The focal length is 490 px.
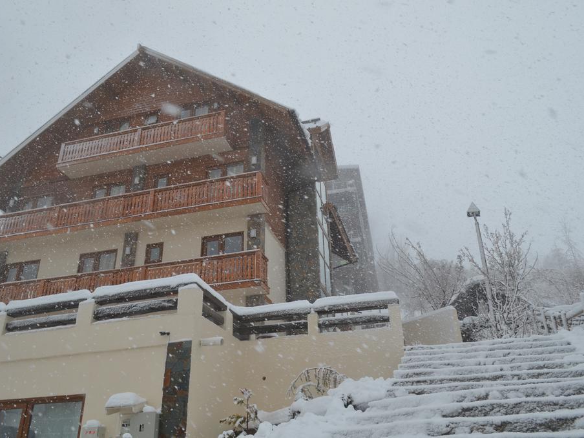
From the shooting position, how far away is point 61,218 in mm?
15302

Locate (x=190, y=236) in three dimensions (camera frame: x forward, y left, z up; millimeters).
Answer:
(14871, 3076, -519)

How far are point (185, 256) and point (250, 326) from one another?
16.5 ft

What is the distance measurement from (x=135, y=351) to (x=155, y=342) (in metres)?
0.41

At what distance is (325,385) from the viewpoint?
8729mm

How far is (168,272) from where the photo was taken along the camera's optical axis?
13257 mm

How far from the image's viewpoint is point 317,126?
52.7 feet

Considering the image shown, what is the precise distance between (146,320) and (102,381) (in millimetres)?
1232

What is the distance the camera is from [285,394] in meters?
9.00

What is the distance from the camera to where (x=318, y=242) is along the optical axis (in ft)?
55.1

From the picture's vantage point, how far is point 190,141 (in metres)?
15.1

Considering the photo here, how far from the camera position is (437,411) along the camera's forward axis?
5.54 m

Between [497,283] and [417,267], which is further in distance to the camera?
[417,267]

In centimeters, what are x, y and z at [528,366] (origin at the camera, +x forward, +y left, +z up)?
(719, -343, -215)

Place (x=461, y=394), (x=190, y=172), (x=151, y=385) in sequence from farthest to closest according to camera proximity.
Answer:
(x=190, y=172) > (x=151, y=385) > (x=461, y=394)

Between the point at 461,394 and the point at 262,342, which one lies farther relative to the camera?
the point at 262,342

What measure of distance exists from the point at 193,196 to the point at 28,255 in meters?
6.49

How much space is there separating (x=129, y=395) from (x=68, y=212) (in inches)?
380

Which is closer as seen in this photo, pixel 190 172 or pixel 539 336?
pixel 539 336

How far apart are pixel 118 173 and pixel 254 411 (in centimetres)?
1153

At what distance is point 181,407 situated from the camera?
7.38 m

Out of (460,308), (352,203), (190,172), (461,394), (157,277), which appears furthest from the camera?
(352,203)

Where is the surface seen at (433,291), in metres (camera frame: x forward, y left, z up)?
(17.23, -4.96, -2.52)
